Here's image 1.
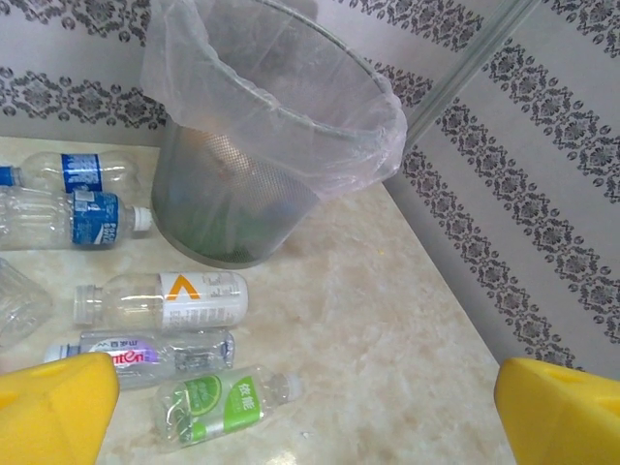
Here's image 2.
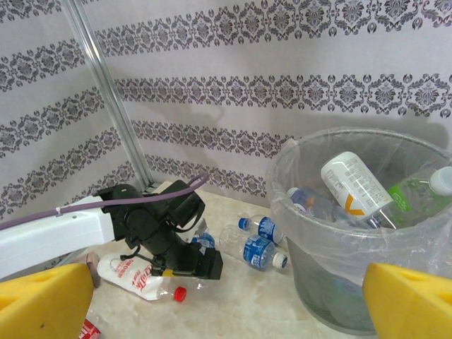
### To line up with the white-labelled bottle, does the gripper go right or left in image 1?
left

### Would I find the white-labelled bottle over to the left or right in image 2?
right

